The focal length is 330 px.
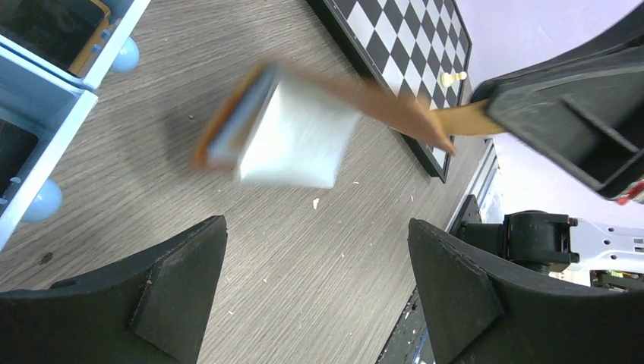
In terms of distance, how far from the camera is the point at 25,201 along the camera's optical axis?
9.5cm

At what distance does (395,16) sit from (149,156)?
331 millimetres

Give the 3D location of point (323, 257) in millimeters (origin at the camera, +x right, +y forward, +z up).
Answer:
(1, 300, -68)

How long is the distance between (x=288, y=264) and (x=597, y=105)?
221 mm

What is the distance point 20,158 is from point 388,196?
1.078ft

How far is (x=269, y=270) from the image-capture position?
254 mm

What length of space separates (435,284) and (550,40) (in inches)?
25.76

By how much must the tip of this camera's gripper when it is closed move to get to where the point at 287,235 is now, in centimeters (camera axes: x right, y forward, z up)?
(-2.5, 12.2, -2.5)

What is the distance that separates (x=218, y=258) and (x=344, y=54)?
275 millimetres

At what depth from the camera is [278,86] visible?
0.159m

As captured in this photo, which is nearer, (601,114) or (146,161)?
(601,114)

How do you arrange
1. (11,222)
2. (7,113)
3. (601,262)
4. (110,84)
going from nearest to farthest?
(11,222)
(7,113)
(110,84)
(601,262)

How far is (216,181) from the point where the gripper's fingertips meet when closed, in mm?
106

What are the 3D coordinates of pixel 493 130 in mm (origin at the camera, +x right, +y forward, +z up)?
(81, 154, 25)

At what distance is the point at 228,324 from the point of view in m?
0.225

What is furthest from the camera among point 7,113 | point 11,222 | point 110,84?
point 110,84

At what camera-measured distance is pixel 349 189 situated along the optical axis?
337mm

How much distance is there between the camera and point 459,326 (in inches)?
3.68

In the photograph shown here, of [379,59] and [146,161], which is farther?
[379,59]

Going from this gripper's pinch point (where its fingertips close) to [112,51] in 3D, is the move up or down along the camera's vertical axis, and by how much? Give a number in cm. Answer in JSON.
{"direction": "up", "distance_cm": 6.5}

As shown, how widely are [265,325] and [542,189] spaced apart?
72.8cm

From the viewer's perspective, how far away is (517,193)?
2.512 feet

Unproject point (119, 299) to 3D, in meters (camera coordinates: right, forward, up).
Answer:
(-0.044, 0.071, -0.025)

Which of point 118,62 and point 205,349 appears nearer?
point 118,62

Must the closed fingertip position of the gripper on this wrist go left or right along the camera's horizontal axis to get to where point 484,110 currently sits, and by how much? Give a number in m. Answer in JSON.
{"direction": "right", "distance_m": 0.076}

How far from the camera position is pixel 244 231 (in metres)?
0.240

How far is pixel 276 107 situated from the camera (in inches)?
6.38
